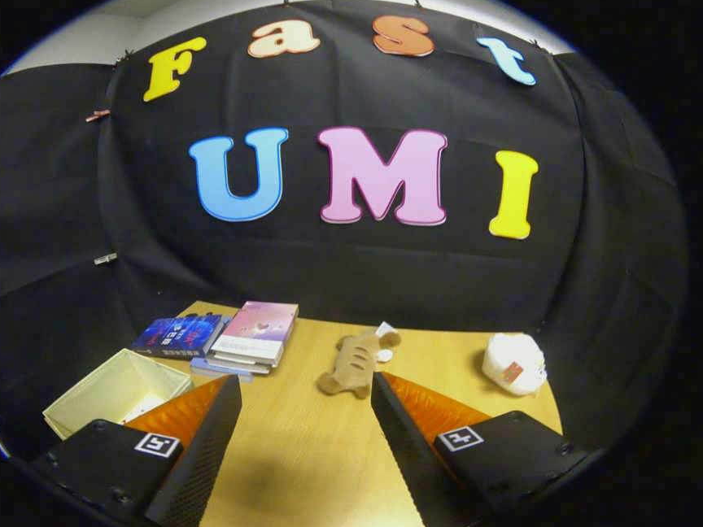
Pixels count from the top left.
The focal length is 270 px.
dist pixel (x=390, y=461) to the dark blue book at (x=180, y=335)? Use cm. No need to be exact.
Best guess: 62 cm.
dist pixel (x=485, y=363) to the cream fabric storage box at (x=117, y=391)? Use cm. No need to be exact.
Best guess: 80 cm.
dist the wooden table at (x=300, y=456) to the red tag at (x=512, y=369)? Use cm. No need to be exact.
Best guess: 46 cm.
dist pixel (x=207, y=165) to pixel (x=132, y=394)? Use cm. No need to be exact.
Best guess: 77 cm.
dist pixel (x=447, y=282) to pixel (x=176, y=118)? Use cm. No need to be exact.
Best guess: 108 cm.
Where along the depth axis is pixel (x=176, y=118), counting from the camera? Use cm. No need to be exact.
It's about 62 cm away.
